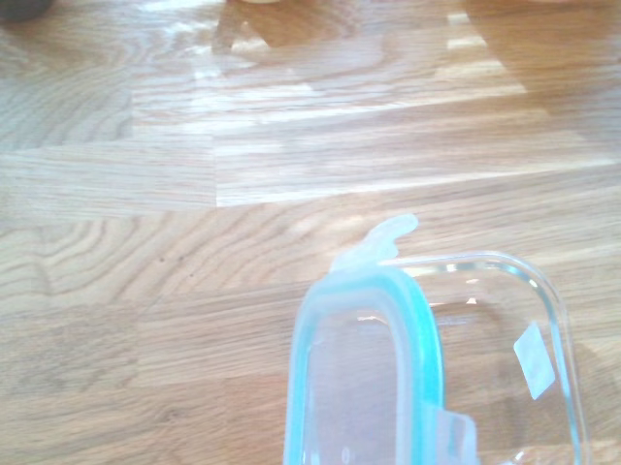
### For this image, determine the depth of pixel (182, 52). Give it in inches.
14.9 inches

### Looking at this photo, what's the depth of pixel (226, 281) (inches)?
13.6 inches

### Pixel (182, 52) to pixel (562, 43), how far (inches)?
9.4 inches

### How far is pixel (165, 92) to pixel (186, 232) (inches)?
3.7 inches

### Camera-to-pixel (186, 232) range (inches)?
13.9 inches

### please estimate depth for pixel (393, 52)
Give it in inches.
14.5 inches

